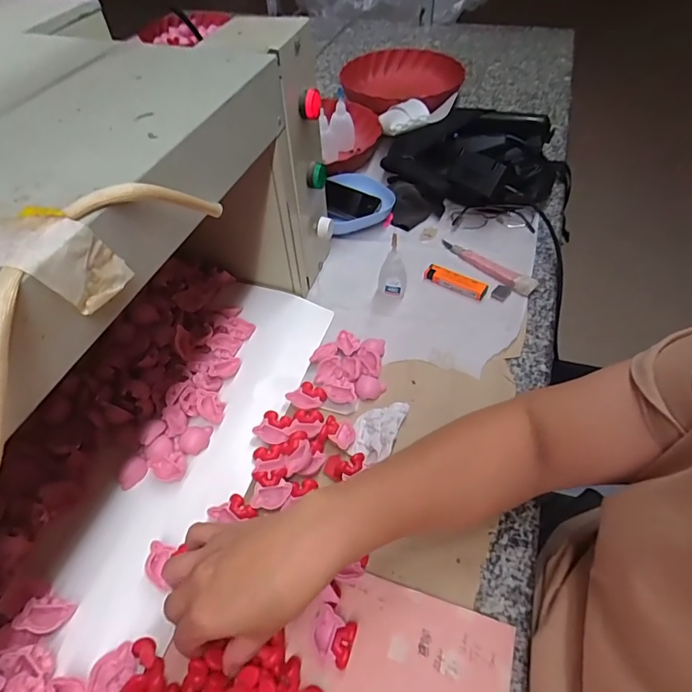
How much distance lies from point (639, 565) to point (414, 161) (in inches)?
24.02

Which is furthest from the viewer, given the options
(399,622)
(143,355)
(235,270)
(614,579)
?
(235,270)

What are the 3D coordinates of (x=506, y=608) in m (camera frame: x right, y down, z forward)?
(0.127, 0.208, 0.363)

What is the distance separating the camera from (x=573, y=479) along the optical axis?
1.131 ft

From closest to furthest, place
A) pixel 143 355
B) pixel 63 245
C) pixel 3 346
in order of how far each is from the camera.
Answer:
pixel 3 346
pixel 63 245
pixel 143 355

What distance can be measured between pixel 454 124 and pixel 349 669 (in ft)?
2.359

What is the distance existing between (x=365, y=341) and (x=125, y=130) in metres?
0.311

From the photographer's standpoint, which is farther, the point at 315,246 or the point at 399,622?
the point at 315,246

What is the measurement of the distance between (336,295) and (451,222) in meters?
0.215

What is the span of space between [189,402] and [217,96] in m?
0.277

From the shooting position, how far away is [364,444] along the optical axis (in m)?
0.446

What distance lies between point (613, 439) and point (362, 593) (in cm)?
22.5

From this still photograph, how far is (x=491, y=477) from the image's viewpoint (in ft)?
1.103

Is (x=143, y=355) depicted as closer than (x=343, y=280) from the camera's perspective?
Yes

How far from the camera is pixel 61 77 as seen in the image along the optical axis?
14.73 inches

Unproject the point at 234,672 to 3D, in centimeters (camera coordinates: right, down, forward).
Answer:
(-7.9, 23.2, 32.3)

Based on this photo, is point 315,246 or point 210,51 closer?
point 210,51

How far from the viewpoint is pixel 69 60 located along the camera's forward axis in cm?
39.1

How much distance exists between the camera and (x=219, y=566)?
0.975 ft

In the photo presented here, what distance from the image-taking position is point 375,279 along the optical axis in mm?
601

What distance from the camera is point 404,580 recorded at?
37.7 centimetres

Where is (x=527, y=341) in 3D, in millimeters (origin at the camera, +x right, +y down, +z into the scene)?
(209, -5, 530)

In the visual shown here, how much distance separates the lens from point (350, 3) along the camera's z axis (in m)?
1.303
